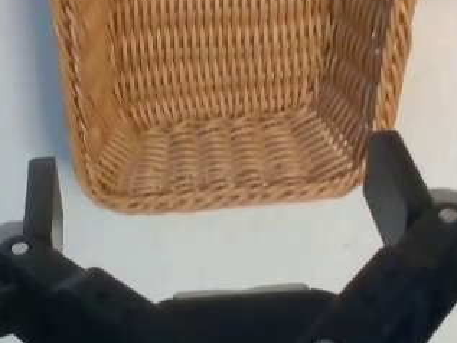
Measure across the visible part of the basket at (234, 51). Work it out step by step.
Physical span ≈ 20.0 cm
Opposite edges: (61, 67), (404, 67)
Apparent span = 404 − 61 = 343 px
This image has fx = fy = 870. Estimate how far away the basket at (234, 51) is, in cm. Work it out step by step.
Distance = focal length × physical span ÷ apparent span = 870 × 20.0 ÷ 343 = 50.7 cm
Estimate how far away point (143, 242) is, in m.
0.689
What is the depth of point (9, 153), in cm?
62.3
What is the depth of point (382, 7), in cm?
49.5
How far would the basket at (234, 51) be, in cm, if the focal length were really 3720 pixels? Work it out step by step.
Distance = focal length × physical span ÷ apparent span = 3720 × 20.0 ÷ 343 = 216.9 cm
